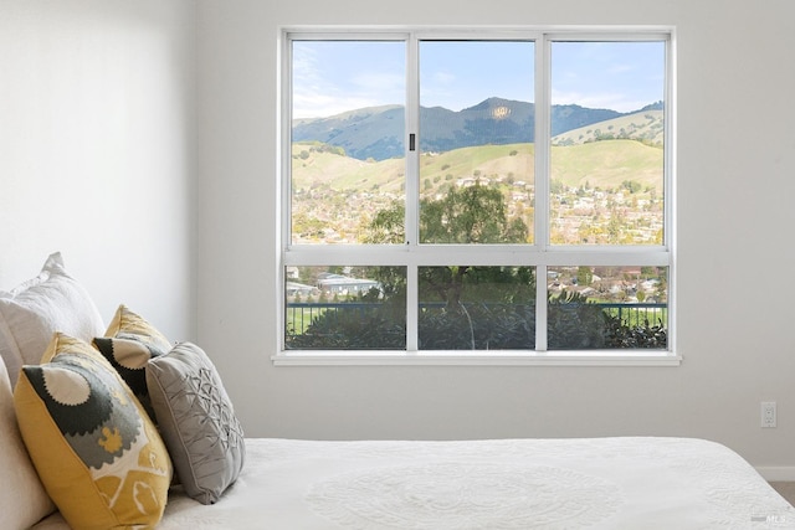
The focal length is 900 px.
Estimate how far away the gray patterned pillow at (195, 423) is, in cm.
201.4
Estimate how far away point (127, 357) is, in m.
2.055
